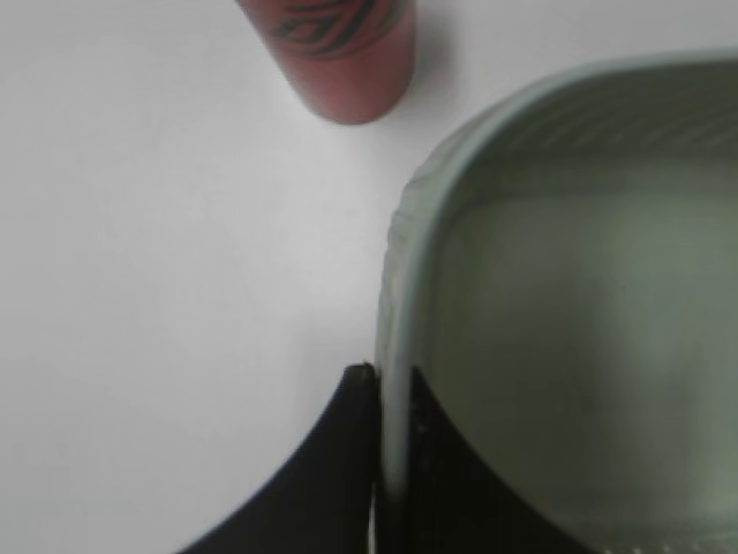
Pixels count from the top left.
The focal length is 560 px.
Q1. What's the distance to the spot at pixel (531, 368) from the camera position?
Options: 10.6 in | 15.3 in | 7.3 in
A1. 7.3 in

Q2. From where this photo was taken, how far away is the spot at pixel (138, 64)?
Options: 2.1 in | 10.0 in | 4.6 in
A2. 10.0 in

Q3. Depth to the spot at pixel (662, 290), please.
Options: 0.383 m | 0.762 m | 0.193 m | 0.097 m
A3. 0.193 m

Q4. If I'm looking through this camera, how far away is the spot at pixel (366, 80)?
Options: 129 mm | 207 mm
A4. 207 mm

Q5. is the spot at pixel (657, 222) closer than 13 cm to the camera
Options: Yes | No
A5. No

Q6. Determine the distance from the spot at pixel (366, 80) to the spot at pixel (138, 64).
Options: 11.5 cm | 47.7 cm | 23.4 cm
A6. 11.5 cm

